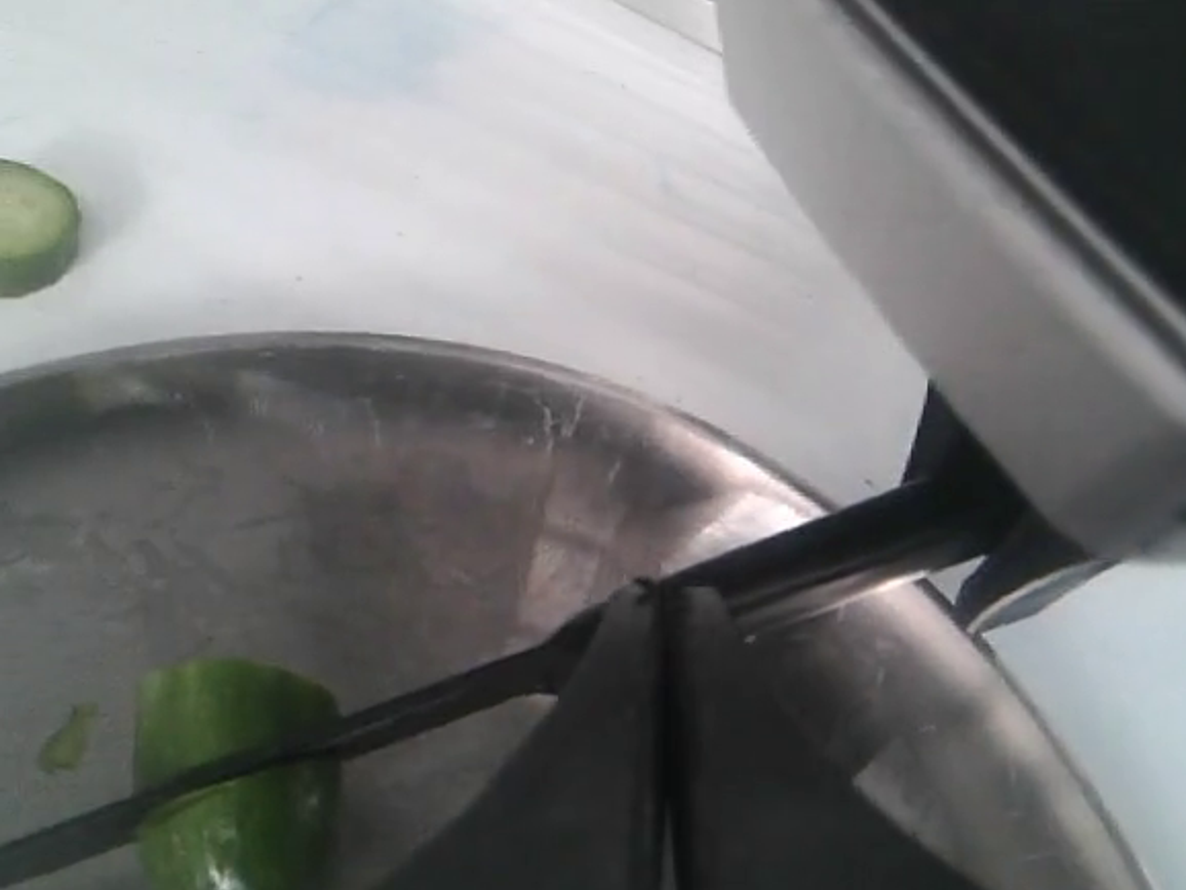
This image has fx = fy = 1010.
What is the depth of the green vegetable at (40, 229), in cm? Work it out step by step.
Real size ≈ 2.4 cm
Opposite edges: (40, 173), (40, 288)
Size in the image = 288 - 173 = 115 px
Depth = focal length * real size / size in the image = 1010 * 2.4 / 115 = 21.1 cm
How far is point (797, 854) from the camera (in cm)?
6.7
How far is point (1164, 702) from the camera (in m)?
0.21
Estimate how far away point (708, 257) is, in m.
0.26
